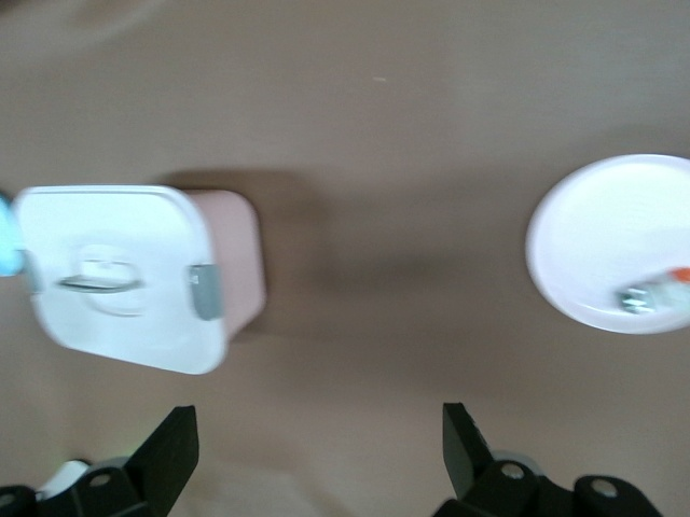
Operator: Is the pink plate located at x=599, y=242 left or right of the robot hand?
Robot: right
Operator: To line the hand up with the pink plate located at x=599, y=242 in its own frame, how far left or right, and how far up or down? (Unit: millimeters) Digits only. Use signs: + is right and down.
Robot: (279, -46)
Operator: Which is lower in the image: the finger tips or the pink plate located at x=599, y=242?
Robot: the finger tips
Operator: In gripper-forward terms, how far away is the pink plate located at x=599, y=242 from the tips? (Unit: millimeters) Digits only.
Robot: 276
